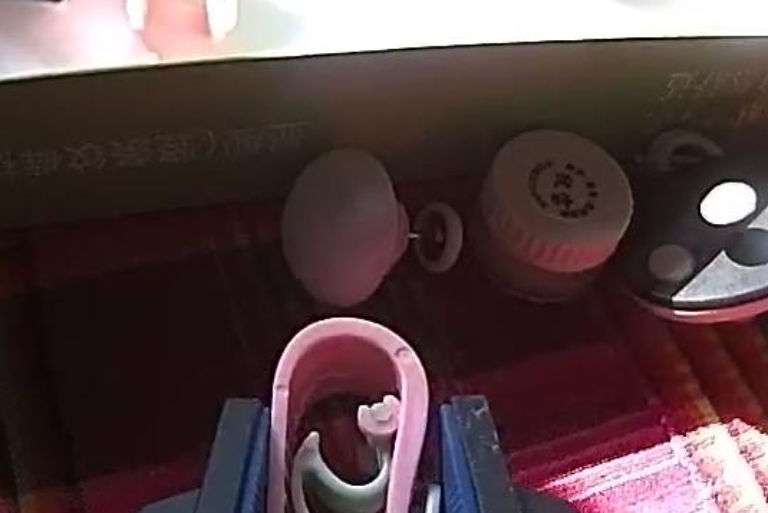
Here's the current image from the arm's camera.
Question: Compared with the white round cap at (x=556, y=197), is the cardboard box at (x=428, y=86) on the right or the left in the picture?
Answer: left

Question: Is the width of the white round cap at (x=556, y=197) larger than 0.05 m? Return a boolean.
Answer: false

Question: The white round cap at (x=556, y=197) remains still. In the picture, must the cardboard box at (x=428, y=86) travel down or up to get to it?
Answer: down

